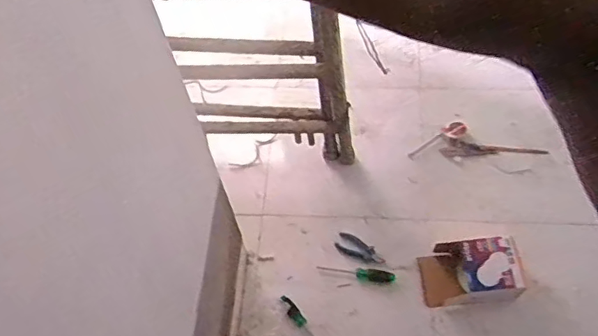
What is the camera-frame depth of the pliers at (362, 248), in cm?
186.7
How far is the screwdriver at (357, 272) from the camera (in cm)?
176.4
